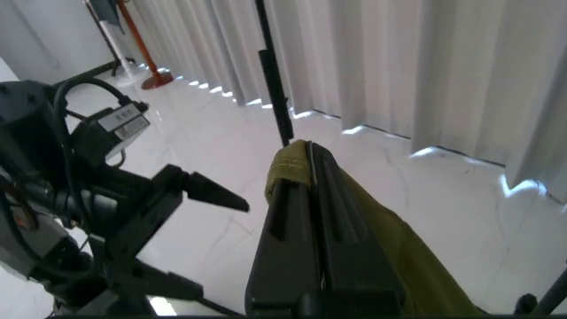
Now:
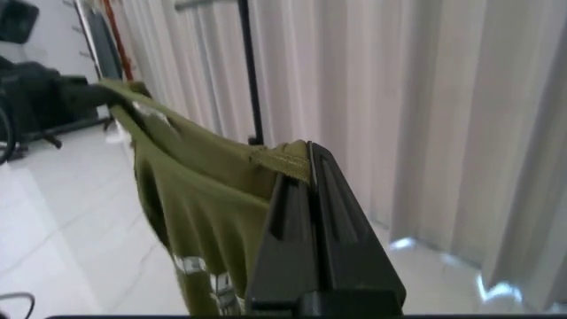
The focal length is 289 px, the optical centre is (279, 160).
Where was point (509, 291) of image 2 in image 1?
[534, 185]
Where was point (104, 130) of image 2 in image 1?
[113, 76]
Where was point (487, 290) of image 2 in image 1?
[511, 187]
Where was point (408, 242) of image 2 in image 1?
[431, 150]
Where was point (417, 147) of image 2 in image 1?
[441, 47]
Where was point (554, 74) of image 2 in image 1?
out of view
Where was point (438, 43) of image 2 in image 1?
out of view
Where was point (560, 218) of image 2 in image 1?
out of view
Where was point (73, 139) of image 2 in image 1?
[86, 89]
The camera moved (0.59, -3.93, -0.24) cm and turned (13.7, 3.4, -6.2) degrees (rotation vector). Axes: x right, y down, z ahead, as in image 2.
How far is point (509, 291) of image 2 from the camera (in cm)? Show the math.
Match in image 1: (534, 185)
Lens distortion: small
Corrected for the turn = (534, 185) rotated by (-13.7, -3.4, 6.2) degrees = (511, 282)
Parallax in y = 282 - 291 = -9 px, too small to triangulate
Estimated depth: about 108.8 cm
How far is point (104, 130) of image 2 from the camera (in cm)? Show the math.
Match in image 1: (113, 76)
Lens distortion: small
Corrected for the turn = (113, 76) rotated by (-13.7, -3.4, 6.2) degrees = (104, 128)
Parallax in y = 128 - 130 = -2 px, too small to triangulate
Estimated depth: about 381.4 cm
